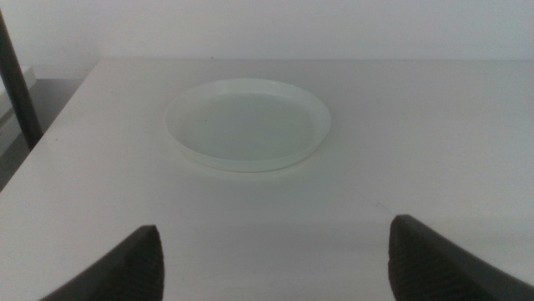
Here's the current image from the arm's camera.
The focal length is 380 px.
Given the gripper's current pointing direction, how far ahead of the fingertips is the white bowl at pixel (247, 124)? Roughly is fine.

About 32 cm along the axis.

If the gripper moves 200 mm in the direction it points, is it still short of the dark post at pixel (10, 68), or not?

yes

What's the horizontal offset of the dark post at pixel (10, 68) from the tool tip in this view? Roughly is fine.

Just about 25 cm left.

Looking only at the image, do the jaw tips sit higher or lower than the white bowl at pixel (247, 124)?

The jaw tips are lower in the image.

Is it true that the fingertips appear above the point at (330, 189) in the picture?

No.

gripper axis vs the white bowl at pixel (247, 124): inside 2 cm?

no

